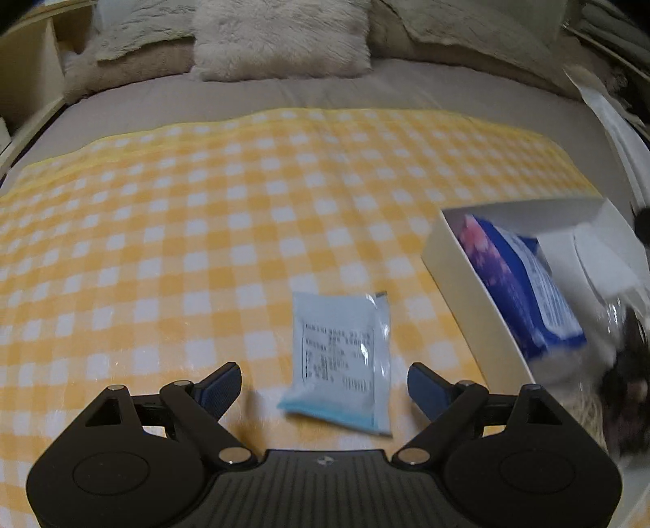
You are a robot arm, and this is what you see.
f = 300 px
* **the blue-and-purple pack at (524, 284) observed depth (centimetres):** 15.7
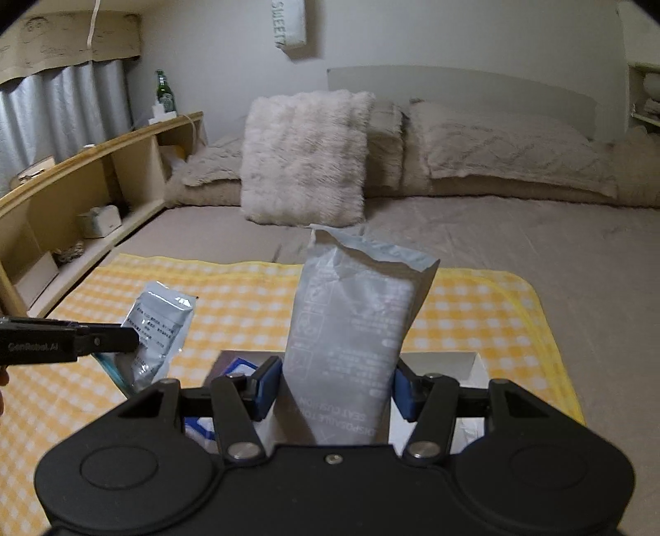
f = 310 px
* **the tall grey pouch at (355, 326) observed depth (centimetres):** 11.4
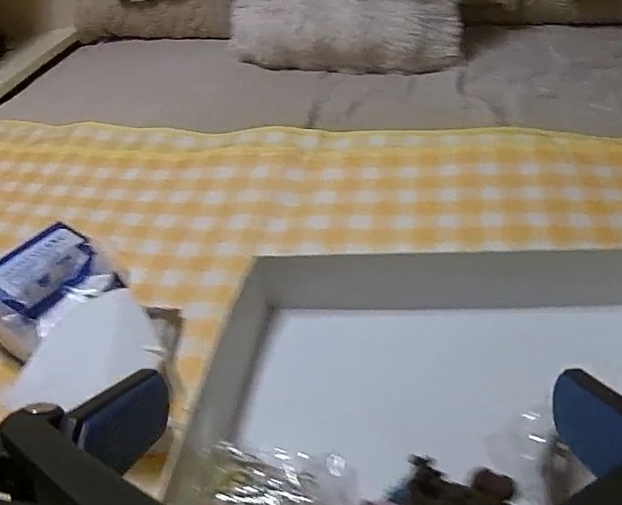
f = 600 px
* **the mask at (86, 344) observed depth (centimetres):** 40.7
